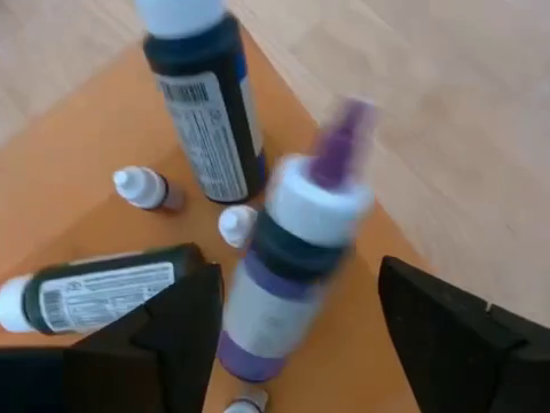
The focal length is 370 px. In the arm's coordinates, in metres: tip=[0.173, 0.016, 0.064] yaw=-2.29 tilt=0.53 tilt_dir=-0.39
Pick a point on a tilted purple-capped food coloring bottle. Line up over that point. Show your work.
Tilted purple-capped food coloring bottle: pixel (282, 275)
Where the gripper would land: (303, 270)
Offset right in the image ≈ -0.006 m
Offset up in the image ≈ -0.002 m
Image right, in the arm's axes = (cos(yaw), sin(yaw)) = (cos(-2.29), sin(-2.29)) = (-0.659, -0.752)
Image up, in the arm's axes = (-sin(yaw), cos(yaw)) = (0.752, -0.659)
Move = offset right × image right + offset up × image up = -0.006 × (-0.659, -0.752) + (-0.002) × (0.752, -0.659) = (0.002, 0.006) m
Goal = tip + move = (0.173, 0.016) + (0.002, 0.006) = (0.175, 0.022) m
Length of the move = √(0.002² + 0.006²) = 0.006 m
Lined up to begin with (within 0.02 m)? 0.006 < 0.02, so yes
